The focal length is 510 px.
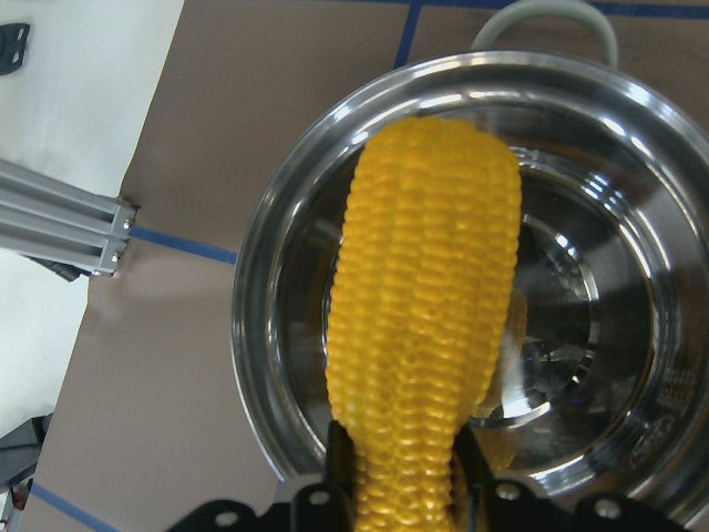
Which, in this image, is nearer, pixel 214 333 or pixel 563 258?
pixel 563 258

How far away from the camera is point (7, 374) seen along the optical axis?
1.864 feet

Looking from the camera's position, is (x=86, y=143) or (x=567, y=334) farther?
(x=86, y=143)

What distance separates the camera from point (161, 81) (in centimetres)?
49.0

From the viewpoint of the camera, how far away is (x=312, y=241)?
0.301 meters

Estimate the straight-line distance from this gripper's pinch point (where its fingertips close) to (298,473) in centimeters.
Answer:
10.5

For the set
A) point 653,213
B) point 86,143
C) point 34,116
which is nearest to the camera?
point 653,213

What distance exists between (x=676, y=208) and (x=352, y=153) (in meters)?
0.158

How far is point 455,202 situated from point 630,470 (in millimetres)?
178

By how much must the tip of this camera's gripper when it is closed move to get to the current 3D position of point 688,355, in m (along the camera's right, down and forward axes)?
(0.140, -0.017, 0.076)

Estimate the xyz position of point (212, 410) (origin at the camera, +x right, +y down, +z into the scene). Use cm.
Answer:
(-11.9, 11.7, 41.4)

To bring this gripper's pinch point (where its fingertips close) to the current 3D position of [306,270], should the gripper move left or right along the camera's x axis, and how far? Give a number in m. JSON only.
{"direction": "left", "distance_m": 0.043}

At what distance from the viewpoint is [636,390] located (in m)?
0.273

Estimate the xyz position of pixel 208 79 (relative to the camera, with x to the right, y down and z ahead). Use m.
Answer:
(-0.139, -0.171, 0.472)

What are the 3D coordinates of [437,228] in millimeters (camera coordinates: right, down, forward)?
(21, -10, 138)

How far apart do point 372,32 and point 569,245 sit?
0.813ft

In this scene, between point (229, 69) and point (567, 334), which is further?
point (229, 69)

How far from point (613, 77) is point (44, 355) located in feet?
1.915

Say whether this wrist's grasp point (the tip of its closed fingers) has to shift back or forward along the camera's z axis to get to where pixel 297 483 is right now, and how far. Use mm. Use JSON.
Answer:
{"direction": "back", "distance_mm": 38}

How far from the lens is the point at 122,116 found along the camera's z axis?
53.0cm

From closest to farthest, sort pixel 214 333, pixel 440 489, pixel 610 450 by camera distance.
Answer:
pixel 440 489
pixel 610 450
pixel 214 333

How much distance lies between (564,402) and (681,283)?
0.095 meters

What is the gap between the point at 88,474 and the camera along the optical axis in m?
0.443

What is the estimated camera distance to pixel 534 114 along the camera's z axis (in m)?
0.256

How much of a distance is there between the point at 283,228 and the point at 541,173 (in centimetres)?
14.8

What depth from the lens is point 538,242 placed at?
310 mm

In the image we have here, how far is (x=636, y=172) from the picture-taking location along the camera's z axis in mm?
237
